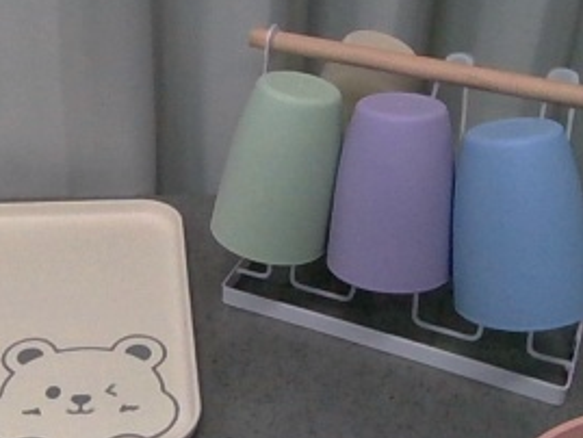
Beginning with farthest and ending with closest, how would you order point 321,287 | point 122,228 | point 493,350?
1. point 122,228
2. point 321,287
3. point 493,350

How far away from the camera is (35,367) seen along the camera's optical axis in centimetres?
53.6

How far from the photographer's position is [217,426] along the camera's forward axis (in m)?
0.509

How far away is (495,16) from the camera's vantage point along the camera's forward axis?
2.359 ft

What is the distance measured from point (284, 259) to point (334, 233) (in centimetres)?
3.8

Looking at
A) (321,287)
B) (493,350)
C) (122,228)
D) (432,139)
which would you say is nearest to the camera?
(432,139)

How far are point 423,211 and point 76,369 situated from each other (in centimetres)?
23.5

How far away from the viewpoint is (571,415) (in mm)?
542

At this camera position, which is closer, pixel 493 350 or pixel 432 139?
pixel 432 139

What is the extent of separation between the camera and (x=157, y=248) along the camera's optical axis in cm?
66.6

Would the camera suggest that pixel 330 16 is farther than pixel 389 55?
Yes

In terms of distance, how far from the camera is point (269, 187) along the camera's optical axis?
54.1 cm

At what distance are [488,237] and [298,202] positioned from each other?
11.5 centimetres

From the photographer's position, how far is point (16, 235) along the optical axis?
2.197ft

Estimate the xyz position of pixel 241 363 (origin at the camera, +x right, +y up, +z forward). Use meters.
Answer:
(-0.033, -0.093, 0.558)

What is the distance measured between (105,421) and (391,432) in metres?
0.167

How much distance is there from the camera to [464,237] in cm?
51.8

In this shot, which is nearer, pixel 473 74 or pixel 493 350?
pixel 473 74

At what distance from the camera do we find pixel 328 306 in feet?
1.959

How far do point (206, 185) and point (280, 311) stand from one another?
0.197 m

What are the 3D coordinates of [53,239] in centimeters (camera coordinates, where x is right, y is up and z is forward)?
(-18.9, -1.6, 66.7)

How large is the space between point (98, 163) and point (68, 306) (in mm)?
165

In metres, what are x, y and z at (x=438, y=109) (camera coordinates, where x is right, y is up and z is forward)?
(0.084, 0.064, 0.517)
